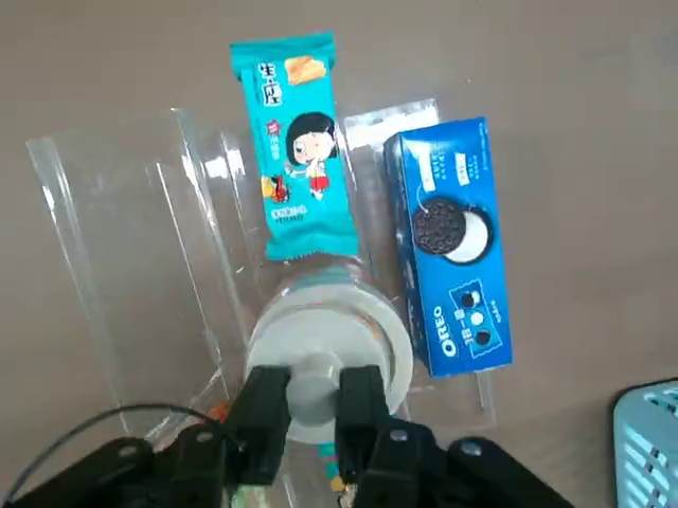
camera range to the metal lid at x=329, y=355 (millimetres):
149
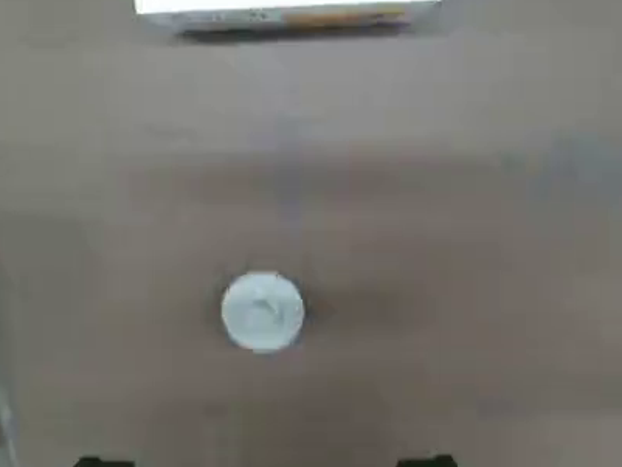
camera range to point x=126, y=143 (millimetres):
420
